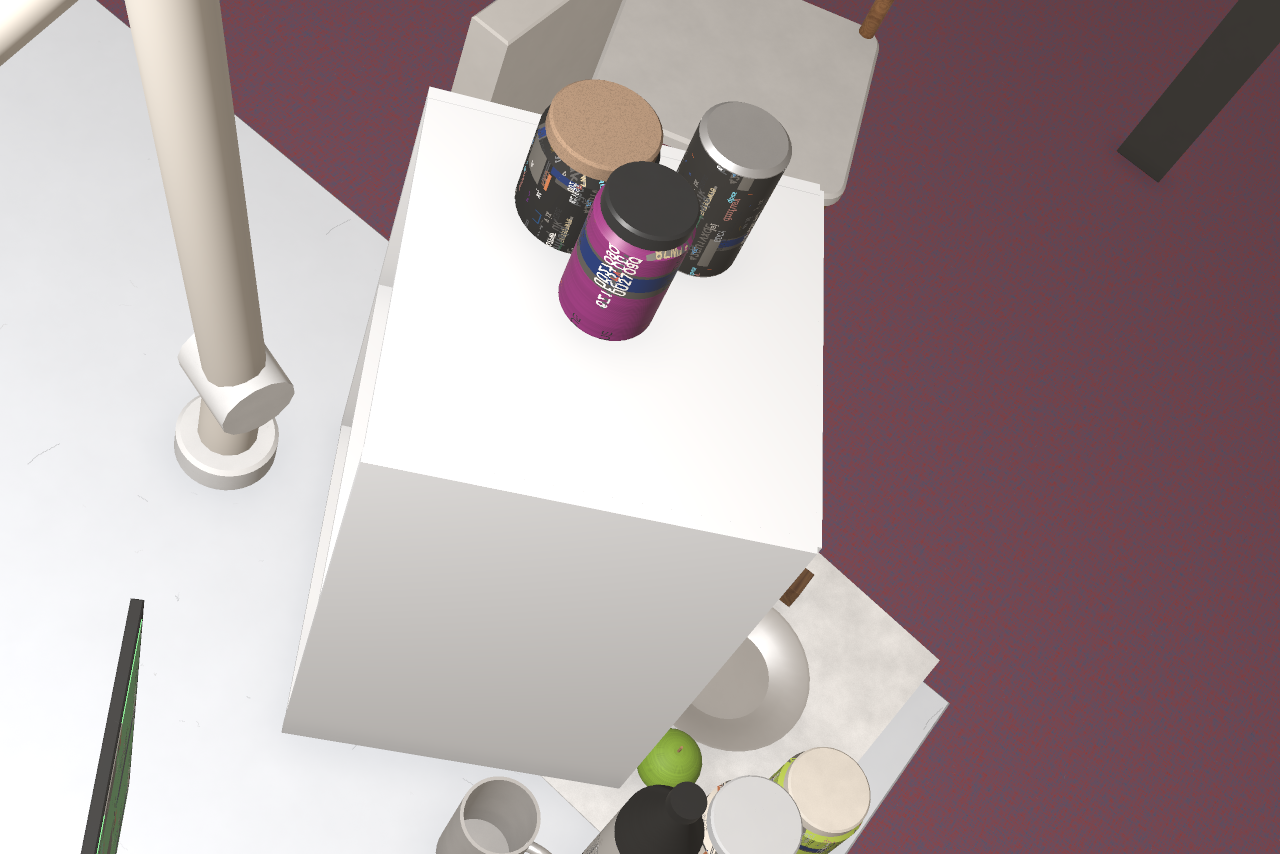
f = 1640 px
Input: Check whether the distance from the camera to the jar at (629,250) is below 3 metres. Reply YES or NO.
Output: YES
Input: depth from camera for the bottle at (656,823)
Tell me briefly.
Output: I'd say 1.28 metres.
Input: Quick check: how far is the surface at (617,824) from the bottle at (656,823)? Tell me briefly.
Output: I'd say 0.05 metres.
Input: I want to know how far the surface at (538,772) is from the camera. Tell me briefly.
Output: Around 1.47 metres.
Input: Estimate the distance between the camera and the can at (731,180). Tell me briefly.
Output: Close to 1.09 metres.
